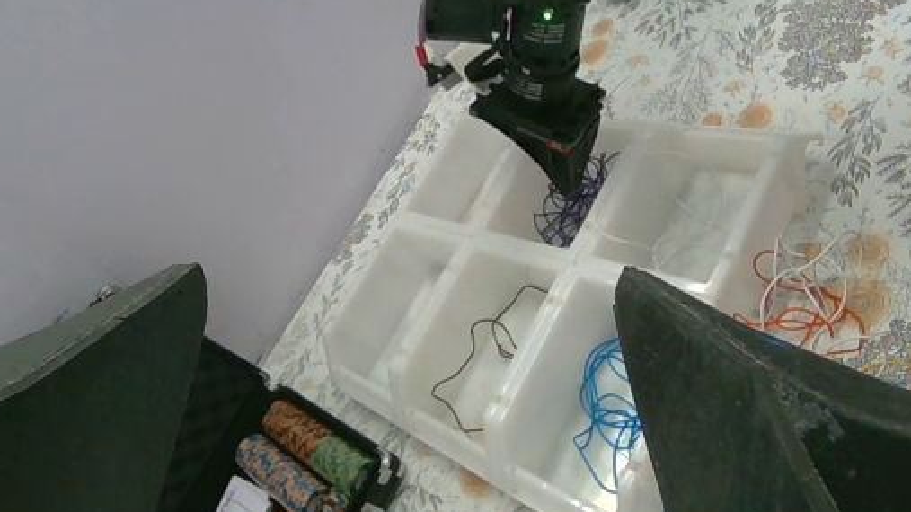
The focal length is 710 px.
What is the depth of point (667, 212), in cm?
62.4
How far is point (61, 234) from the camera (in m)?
0.730
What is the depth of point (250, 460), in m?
0.723
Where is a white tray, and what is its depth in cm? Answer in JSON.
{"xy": [716, 191], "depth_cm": 62.0}
